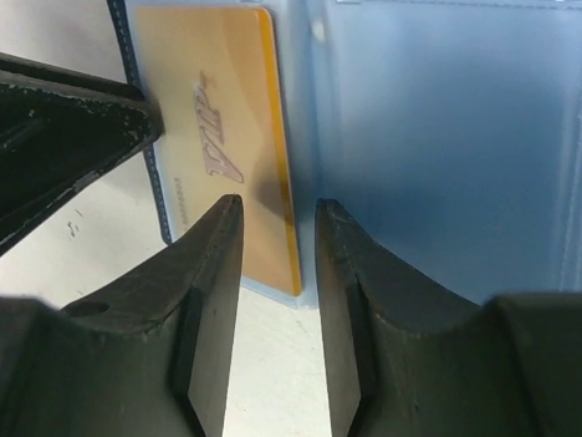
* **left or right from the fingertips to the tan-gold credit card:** left
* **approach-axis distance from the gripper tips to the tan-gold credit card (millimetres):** 33
